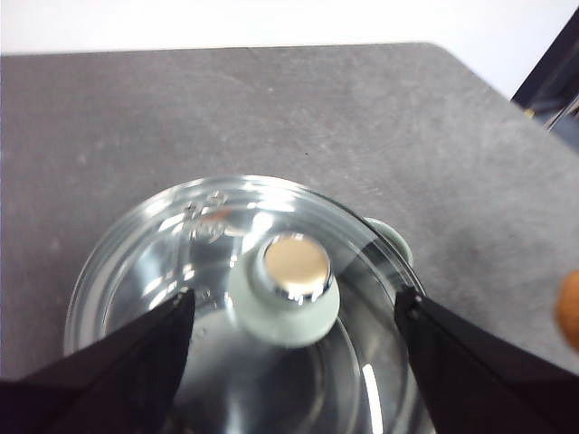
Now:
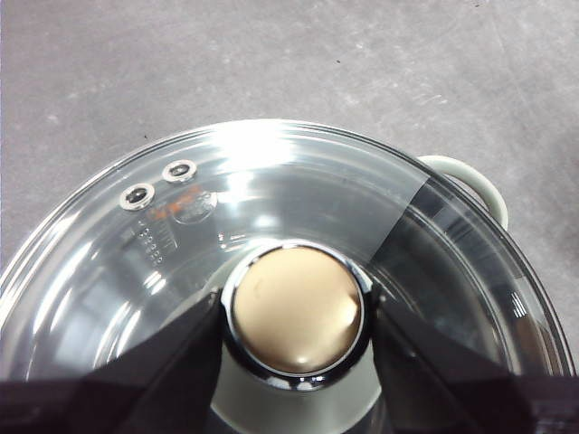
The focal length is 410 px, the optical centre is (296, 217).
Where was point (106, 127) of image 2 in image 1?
[125, 172]
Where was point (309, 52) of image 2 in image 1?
[286, 144]
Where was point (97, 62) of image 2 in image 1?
[121, 124]
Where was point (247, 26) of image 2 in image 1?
[241, 118]
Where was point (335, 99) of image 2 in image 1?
[302, 179]
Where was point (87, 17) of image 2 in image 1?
[116, 89]
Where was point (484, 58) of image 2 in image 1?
[410, 168]
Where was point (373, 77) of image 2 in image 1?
[331, 168]
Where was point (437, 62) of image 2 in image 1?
[377, 166]
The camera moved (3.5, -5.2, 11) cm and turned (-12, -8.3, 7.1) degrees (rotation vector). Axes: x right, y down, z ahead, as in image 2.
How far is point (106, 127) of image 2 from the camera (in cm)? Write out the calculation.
Match in image 1: (125, 172)
Lens distortion: small
Corrected for the turn = (125, 172) rotated by (12, 8.3, -7.1) degrees = (177, 105)
Shift in x = 177 - 106 = 71 px
Pixels from centre = 177 - 296 = -119 px
Depth = (focal length * move right - pixels from centre * move ahead) / shift = (410 * 3.5 - (-119) * 11) / 71 = (1435 - (-1309)) / 71 = 2744 / 71 = 38.6 cm
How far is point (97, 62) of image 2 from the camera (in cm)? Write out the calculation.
Match in image 1: (121, 124)
Lens distortion: small
Corrected for the turn = (121, 124) rotated by (12, 8.3, -7.1) degrees = (163, 55)
Shift in x = 163 - 97 = 66 px
Pixels from centre = 163 - 296 = -133 px
Depth = (focal length * move right - pixels from centre * move ahead) / shift = (410 * 3.5 - (-133) * 11) / 66 = (1435 - (-1463)) / 66 = 2898 / 66 = 43.9 cm
